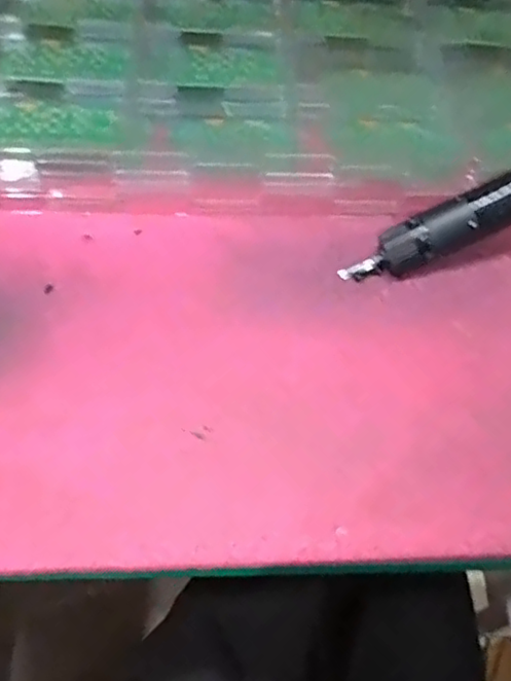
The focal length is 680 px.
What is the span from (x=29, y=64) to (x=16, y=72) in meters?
0.012

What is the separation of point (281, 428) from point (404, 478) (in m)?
0.078

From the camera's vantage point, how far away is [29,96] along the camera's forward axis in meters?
0.510

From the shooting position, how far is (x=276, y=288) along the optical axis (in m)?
0.453

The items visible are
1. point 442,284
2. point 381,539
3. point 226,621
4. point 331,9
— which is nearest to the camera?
point 381,539

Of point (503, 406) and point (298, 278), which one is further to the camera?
point (298, 278)

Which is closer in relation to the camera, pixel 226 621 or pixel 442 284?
pixel 442 284

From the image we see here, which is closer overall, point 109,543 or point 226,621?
point 109,543

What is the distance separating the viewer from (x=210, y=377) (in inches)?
16.44

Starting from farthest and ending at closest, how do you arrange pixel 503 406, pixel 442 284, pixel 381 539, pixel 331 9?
1. pixel 331 9
2. pixel 442 284
3. pixel 503 406
4. pixel 381 539

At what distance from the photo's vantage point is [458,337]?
43.3 centimetres

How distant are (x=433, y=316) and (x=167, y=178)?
205 millimetres

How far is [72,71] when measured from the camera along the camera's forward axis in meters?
0.527

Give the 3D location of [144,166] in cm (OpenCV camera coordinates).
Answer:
(-7.4, -11.9, 47.1)

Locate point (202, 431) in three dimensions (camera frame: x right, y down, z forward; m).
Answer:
(-0.030, 0.054, 0.399)

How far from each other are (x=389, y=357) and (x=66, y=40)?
1.175ft

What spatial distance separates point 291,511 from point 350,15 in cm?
43.3

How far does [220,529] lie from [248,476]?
0.112 feet

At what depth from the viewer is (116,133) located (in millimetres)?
499

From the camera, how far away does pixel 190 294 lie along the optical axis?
445 millimetres

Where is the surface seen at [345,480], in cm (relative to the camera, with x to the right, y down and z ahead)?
(5.4, 8.2, 38.8)

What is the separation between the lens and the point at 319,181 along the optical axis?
1.551ft

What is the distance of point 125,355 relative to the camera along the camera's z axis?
423mm
